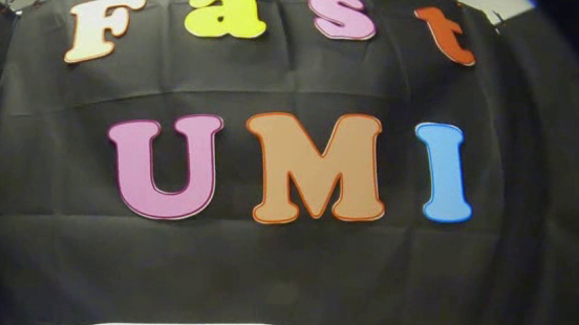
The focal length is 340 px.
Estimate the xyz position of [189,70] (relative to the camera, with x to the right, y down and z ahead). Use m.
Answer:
(-0.245, -0.295, 0.867)

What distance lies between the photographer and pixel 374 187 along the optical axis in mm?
848

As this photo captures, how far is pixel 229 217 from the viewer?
80.5 centimetres

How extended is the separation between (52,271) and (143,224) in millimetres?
334

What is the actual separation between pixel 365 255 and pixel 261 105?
49.4cm

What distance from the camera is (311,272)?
79.4 centimetres

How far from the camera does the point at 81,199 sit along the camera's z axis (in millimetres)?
769

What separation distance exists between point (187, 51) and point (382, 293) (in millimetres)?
889

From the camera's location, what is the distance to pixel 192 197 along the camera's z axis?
80.8cm

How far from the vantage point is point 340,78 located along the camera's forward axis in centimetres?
89.8

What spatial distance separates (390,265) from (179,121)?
2.250 ft

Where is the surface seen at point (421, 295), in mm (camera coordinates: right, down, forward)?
(397, 353, 809)

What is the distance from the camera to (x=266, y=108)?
2.828 ft

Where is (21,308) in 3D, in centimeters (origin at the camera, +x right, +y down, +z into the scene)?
(-79.6, 49.1, 66.4)

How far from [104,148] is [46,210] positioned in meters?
0.272

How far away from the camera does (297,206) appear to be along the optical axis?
32.34 inches

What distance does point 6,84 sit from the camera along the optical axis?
784mm

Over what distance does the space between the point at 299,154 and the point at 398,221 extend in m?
0.317
